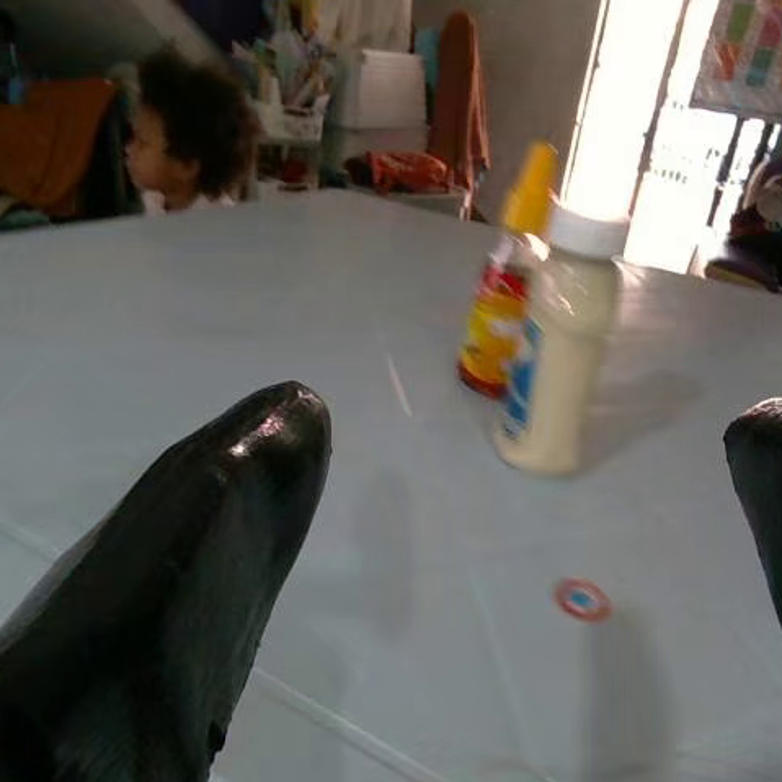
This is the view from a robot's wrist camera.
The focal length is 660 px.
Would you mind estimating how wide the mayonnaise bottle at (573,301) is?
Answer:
About 4.4 cm, judging by the image.
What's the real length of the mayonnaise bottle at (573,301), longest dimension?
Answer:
around 14.3 cm
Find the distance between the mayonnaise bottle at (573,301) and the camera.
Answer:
33.6 cm or so.
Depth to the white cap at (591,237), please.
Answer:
Maybe 32.6 cm.
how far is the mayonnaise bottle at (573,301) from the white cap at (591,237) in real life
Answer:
approx 3.3 cm
